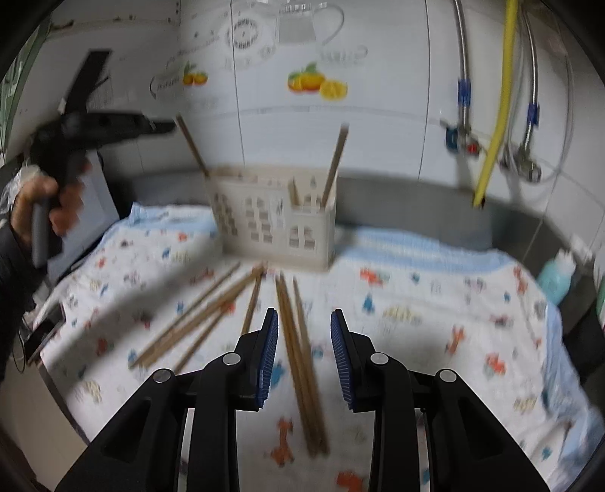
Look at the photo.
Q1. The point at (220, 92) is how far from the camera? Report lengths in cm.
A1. approximately 34.2 centimetres

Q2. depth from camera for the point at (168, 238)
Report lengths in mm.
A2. approximately 449 millimetres

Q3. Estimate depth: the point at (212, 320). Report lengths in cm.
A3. approximately 29.0 centimetres

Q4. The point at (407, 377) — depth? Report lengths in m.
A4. approximately 0.066 metres

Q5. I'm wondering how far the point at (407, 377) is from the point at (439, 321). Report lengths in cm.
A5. approximately 25.5 centimetres

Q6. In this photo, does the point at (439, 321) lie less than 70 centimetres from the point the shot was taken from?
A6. yep

